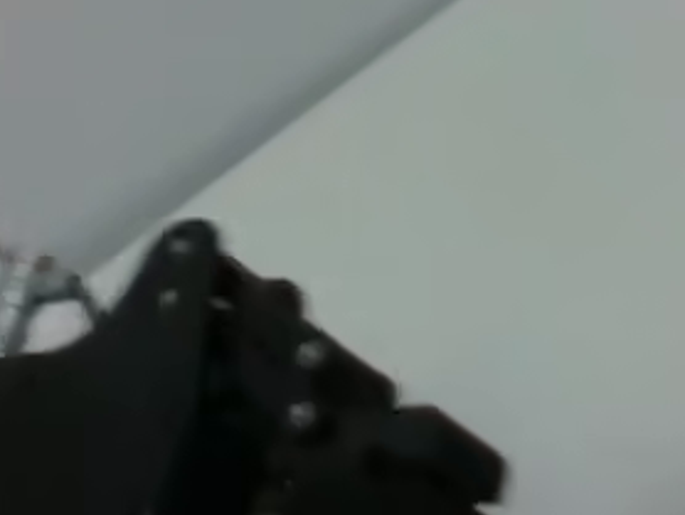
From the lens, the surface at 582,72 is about 62.2 cm away.
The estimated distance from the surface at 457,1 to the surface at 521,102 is 10.3 cm.
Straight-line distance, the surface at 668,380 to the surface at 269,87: 29.1 cm.
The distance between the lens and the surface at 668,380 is 48.0 cm.
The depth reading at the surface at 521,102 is 62.8 cm.
